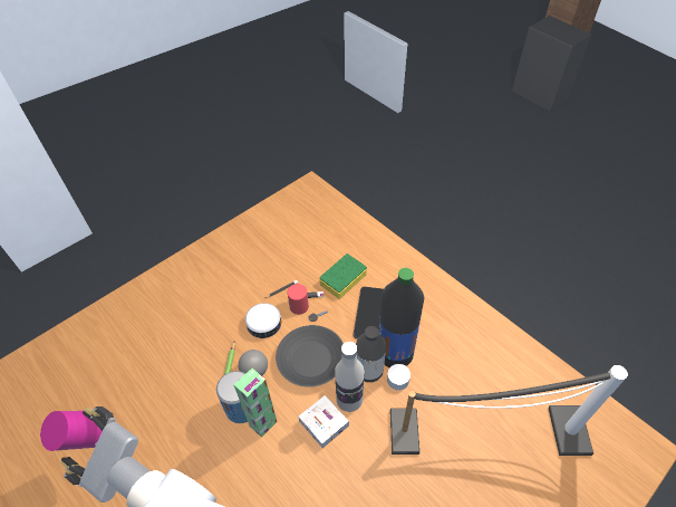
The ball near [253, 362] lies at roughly 119.8 centimetres from the camera.
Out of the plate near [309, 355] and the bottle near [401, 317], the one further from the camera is the plate.
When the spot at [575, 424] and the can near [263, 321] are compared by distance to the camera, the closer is the spot at [575, 424].
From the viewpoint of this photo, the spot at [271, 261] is 146.4 centimetres away.
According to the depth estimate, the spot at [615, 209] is 262.1 centimetres from the camera.
